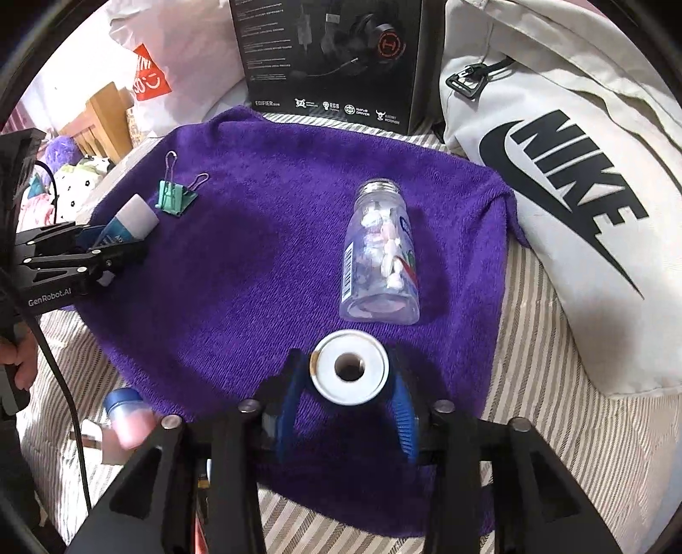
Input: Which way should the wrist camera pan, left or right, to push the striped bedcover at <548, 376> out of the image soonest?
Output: Left.
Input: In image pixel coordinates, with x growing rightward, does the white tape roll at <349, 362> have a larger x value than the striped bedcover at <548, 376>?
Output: No.
